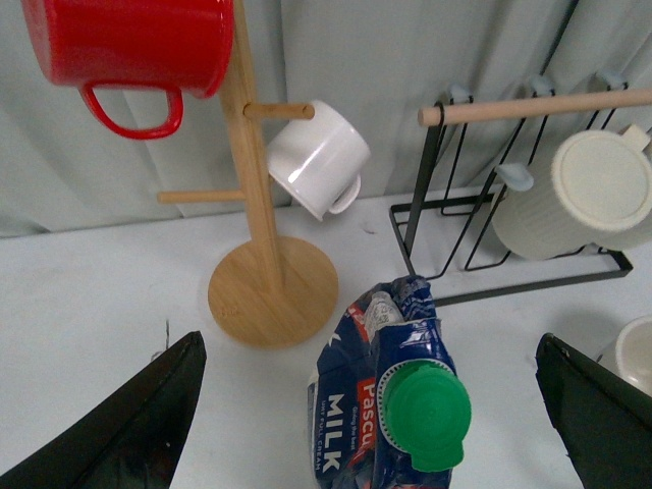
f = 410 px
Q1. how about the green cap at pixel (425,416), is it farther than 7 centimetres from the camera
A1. Yes.

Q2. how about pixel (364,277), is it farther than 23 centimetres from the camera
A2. Yes.

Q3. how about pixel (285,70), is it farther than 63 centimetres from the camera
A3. No.

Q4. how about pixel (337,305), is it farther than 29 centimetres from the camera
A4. Yes.

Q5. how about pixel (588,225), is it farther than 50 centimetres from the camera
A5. No.

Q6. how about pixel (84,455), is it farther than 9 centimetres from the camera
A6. No.

